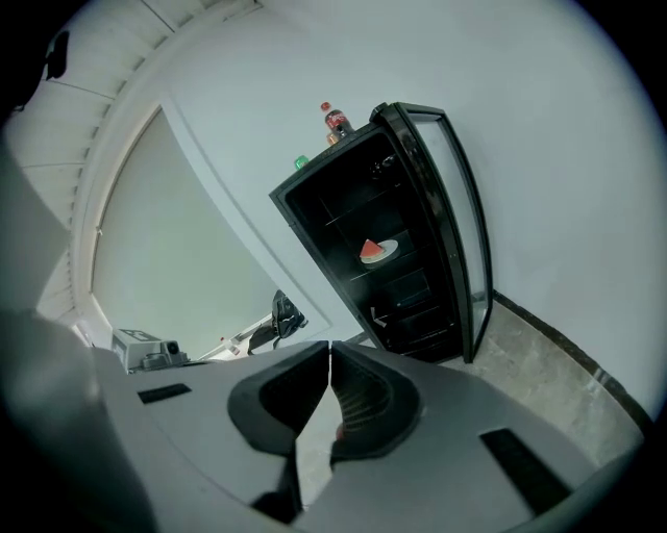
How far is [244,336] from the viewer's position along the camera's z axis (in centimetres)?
120.5

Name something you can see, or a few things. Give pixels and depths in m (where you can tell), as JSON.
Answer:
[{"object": "cola bottle", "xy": [335, 120], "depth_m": 0.374}, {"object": "green can", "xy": [301, 161]}, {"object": "plate", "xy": [389, 248], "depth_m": 0.596}]

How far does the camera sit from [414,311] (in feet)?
2.552

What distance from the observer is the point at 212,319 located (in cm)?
111.6

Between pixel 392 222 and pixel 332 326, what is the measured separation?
799 mm

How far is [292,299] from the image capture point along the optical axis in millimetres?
995

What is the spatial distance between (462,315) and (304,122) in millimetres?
1054

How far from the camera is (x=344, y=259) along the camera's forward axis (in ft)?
2.117

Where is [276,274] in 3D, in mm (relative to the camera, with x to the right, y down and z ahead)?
(-343, 54, 925)

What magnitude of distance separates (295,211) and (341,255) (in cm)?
26.4

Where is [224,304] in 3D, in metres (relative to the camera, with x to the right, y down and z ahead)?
(-0.839, 0.302, 1.060)

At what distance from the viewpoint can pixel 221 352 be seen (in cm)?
123.3

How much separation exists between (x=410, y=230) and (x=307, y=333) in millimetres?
971

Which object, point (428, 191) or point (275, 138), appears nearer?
point (428, 191)

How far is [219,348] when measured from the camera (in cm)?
120.5

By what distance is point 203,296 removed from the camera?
3.362 feet

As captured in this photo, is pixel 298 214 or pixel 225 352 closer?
pixel 298 214
